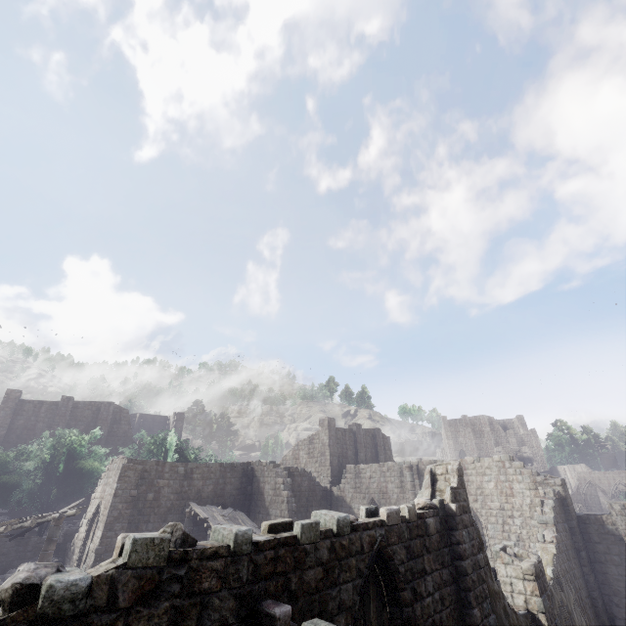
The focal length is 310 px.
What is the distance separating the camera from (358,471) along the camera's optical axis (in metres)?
30.1

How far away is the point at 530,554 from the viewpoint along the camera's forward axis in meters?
13.1

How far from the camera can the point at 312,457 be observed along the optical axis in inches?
1384

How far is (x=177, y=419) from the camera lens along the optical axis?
4784 centimetres

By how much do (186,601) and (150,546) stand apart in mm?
960

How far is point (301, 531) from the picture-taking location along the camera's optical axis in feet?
19.5

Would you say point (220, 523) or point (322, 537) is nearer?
point (322, 537)

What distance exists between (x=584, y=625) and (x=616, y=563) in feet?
17.4

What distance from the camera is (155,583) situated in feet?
14.0

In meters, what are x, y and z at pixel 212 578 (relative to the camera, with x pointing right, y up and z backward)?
(-1.52, -4.03, -4.75)

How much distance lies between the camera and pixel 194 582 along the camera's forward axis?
458 centimetres

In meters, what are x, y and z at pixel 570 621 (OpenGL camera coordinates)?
(11.47, -13.73, -13.93)

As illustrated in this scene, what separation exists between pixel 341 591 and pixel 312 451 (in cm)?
3084

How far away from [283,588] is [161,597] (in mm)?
2138

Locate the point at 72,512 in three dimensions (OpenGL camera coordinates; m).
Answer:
(-12.41, -10.28, -16.17)

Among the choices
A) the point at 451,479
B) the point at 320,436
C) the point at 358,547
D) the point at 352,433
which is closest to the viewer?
the point at 358,547

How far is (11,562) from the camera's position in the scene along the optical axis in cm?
2211

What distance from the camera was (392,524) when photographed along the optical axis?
7.86 metres

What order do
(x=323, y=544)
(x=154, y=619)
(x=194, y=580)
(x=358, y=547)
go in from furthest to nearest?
(x=358, y=547)
(x=323, y=544)
(x=194, y=580)
(x=154, y=619)

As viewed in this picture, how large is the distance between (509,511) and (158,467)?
79.2ft

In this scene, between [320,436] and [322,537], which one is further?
[320,436]

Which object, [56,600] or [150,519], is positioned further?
[150,519]

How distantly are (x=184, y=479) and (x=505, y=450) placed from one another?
6952cm
